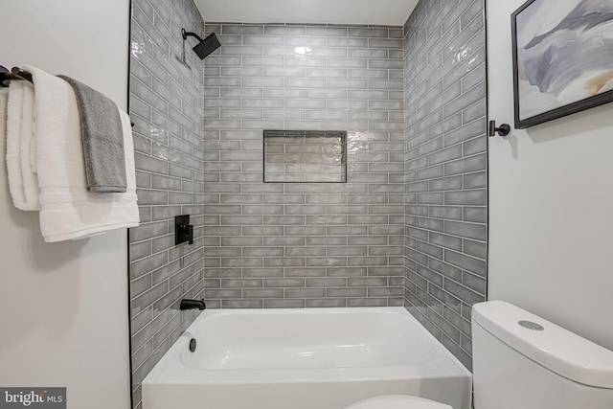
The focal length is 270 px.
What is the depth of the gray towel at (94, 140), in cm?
84.5
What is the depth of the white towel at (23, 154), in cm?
69.2
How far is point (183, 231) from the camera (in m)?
1.72
